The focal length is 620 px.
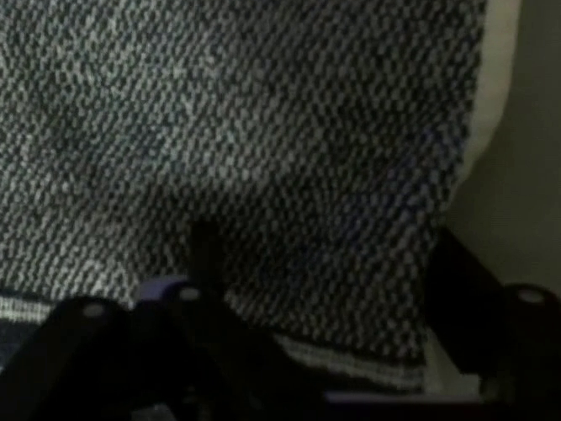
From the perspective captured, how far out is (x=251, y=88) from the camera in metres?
0.169

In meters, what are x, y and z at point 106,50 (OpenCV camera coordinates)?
(-0.051, -0.047, 0.175)

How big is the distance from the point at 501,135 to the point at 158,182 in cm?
9.7

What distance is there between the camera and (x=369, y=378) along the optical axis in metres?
0.160

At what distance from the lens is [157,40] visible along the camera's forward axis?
0.173 meters

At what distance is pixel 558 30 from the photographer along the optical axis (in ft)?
0.576

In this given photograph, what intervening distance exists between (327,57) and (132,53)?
0.056 metres

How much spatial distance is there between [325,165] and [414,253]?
32mm

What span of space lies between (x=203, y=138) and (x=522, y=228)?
0.092 meters

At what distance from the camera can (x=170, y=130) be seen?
173mm

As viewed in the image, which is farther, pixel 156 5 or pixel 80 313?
pixel 156 5

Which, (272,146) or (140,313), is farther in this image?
(272,146)

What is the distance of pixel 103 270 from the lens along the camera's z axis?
174mm

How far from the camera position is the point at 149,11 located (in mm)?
174

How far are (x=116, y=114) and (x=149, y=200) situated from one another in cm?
2.7

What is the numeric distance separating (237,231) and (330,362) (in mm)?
42

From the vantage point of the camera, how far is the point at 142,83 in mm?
174

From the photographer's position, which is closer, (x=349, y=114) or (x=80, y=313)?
(x=80, y=313)

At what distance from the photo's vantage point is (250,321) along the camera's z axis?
16.9 cm

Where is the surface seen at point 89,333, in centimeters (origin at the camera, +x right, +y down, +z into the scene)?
(-3.4, 2.2, 10.6)

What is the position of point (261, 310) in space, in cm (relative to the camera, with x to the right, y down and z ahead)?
(-0.5, 2.7, 16.7)
